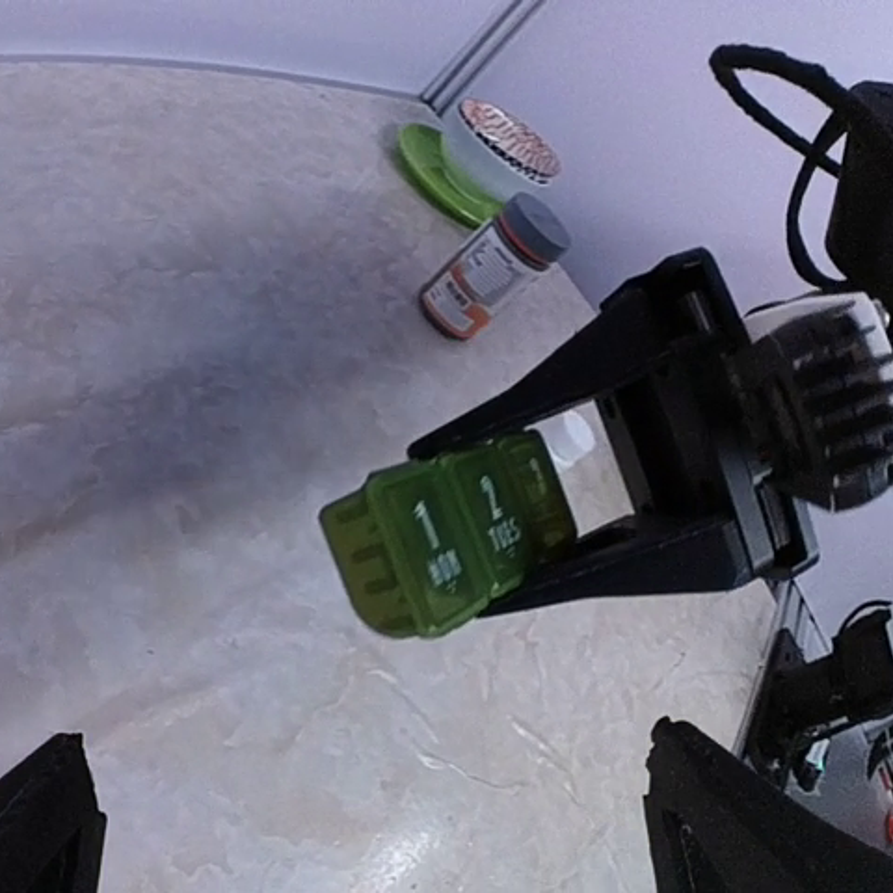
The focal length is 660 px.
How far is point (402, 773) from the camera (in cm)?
27.5
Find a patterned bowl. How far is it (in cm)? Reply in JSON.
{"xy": [495, 157], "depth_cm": 54.4}
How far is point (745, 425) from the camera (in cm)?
16.0
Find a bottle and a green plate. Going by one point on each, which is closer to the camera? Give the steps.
Bottle: pixel (516, 246), depth ≈ 40.5 cm
Green plate: pixel (421, 144), depth ≈ 59.1 cm
Depths: 40.5 < 59.1
Closer: bottle
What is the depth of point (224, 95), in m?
0.472
